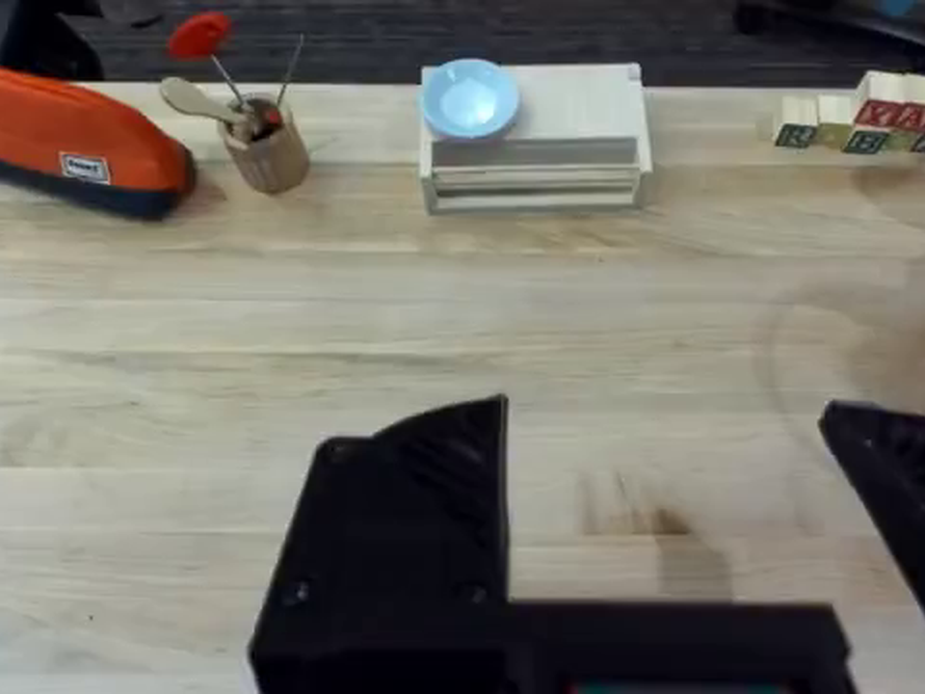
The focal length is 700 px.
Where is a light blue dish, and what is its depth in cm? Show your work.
Pixel: (471, 97)
Edge pixels: (421, 98), (519, 98)
Size in the image = 519 - 421 = 98 px
Actual size ≈ 7.9 cm
Distance = focal length × actual size / size in the image = 700 × 7.9 / 98 = 56.4 cm
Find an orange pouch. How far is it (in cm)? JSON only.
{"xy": [47, 133], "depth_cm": 55.1}
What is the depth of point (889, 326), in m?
0.561
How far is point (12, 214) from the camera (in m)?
0.603
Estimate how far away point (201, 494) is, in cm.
50.9
